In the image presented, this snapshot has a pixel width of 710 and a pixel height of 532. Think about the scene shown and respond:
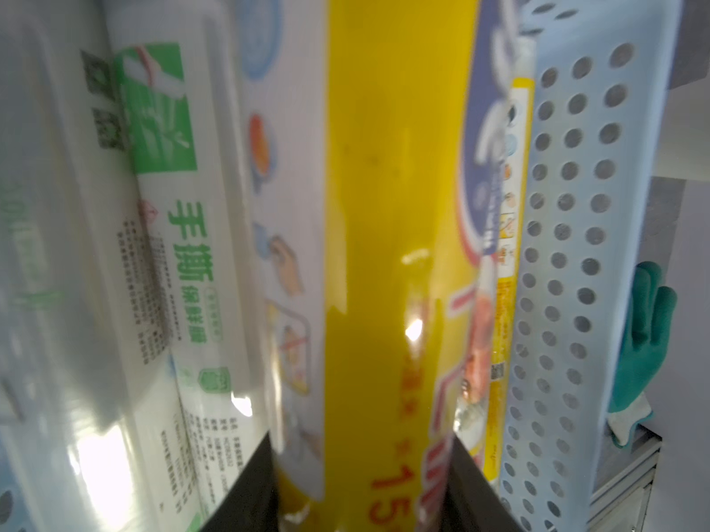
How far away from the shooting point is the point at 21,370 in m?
0.084

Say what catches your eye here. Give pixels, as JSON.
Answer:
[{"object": "yellow roll", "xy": [374, 231]}]

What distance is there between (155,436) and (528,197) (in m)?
0.204

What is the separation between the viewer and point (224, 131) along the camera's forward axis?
88 mm

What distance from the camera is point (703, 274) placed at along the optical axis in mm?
368

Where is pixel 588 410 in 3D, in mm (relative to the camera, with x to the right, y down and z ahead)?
(127, 73, 165)

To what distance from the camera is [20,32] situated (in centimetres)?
6.8

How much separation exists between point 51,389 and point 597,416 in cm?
23.7

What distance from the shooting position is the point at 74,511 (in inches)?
3.85

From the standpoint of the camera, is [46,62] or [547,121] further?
[547,121]

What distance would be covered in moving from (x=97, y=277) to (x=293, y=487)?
0.079 m

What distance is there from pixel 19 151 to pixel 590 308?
22.8 centimetres

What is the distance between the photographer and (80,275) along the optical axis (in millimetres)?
85

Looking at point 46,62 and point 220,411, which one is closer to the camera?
point 46,62

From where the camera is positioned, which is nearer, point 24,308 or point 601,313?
point 24,308

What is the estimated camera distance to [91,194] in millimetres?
81

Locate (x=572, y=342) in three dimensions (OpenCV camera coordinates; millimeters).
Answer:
(119, 39, 166)

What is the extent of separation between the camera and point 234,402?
0.349 feet
